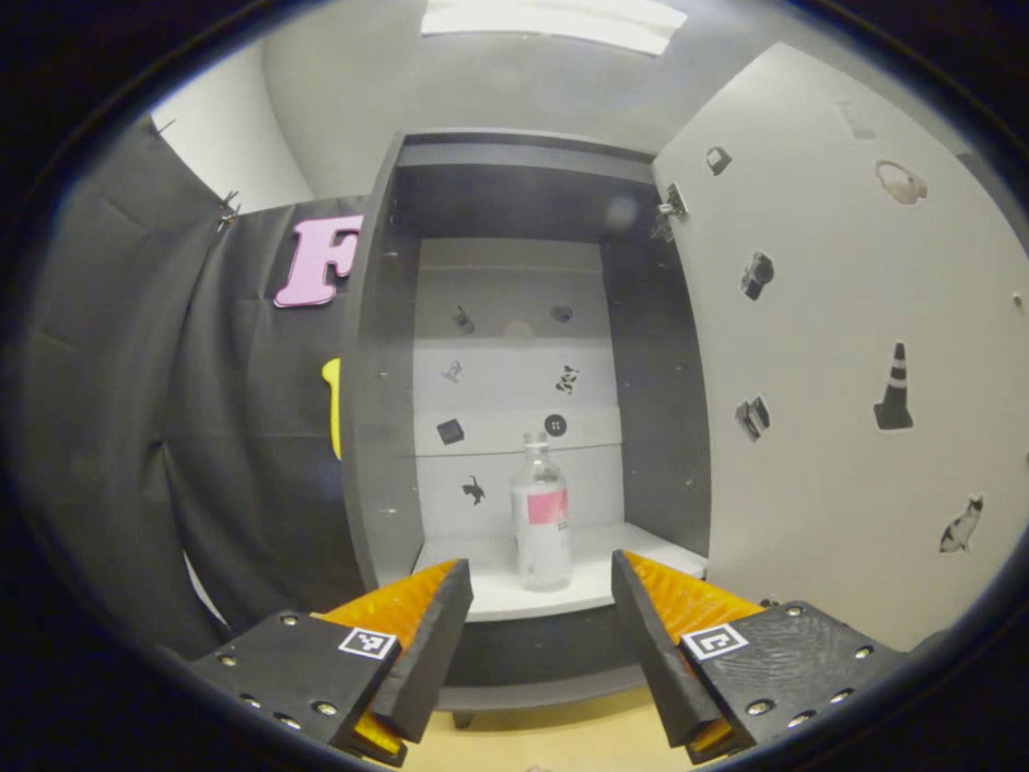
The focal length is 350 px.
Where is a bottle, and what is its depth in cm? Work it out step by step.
Position in the image: (539, 486)
Opposite edges: (514, 513), (568, 509)
Size in pixels = sqrt((568 - 514)^2 + (513 - 509)^2) = 54 px
True size ≈ 5.8 cm
Distance from the camera = focal length * true size / size in pixels = 350 * 5.8 / 54 = 37.6 cm
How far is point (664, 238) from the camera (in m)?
0.44
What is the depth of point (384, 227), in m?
0.33
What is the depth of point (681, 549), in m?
0.42
